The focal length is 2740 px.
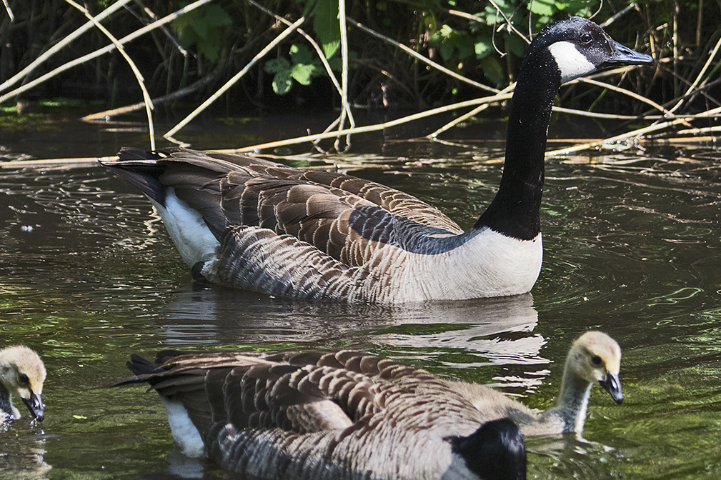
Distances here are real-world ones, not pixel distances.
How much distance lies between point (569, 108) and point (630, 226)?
882 cm

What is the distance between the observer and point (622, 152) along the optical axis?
2581cm

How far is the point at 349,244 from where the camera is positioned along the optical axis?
1774 centimetres

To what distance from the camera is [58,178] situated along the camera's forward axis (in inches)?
952

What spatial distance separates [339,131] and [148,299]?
255 inches

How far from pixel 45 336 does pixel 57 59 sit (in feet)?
56.5

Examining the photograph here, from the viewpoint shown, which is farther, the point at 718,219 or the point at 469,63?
the point at 469,63

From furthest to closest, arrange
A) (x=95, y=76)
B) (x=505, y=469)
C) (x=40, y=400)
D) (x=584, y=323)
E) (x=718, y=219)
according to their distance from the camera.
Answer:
(x=95, y=76)
(x=718, y=219)
(x=584, y=323)
(x=40, y=400)
(x=505, y=469)

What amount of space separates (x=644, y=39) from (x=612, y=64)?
377 inches

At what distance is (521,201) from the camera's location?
17.6 m

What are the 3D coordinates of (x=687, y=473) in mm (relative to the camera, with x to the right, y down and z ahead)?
(1354, 968, 11340)

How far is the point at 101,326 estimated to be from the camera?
52.6 feet

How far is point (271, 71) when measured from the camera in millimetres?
27804

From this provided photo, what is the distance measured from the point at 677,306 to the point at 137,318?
10.7ft

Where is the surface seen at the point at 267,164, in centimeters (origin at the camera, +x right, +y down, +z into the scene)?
(-66, -54, 1955)

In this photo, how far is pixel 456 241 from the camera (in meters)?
17.7

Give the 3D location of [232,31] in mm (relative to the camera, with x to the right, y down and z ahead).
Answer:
(-1413, -2309, 30256)

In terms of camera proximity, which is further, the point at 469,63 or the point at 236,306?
the point at 469,63

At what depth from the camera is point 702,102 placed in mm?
28900

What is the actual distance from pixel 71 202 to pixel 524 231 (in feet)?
20.4

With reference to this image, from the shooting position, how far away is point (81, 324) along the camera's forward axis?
16083 millimetres

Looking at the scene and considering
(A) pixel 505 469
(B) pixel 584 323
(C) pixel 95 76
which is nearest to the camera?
(A) pixel 505 469

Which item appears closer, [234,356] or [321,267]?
[234,356]
